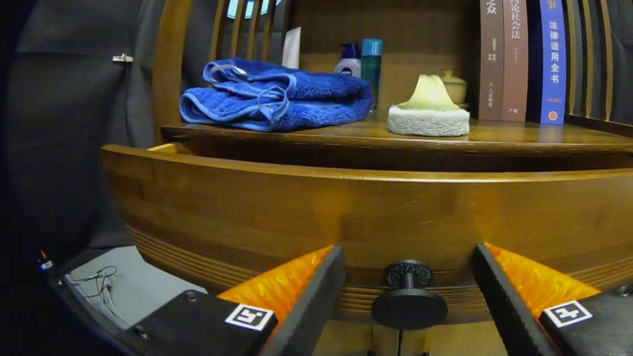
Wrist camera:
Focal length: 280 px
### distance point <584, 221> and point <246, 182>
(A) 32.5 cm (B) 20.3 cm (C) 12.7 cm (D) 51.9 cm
B

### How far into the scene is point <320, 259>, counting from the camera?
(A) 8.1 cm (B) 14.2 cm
B

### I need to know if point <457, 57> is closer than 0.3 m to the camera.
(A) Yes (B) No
B

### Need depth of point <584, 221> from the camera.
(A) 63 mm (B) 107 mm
B

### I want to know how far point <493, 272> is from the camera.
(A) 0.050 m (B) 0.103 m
B

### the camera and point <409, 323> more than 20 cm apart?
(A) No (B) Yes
A

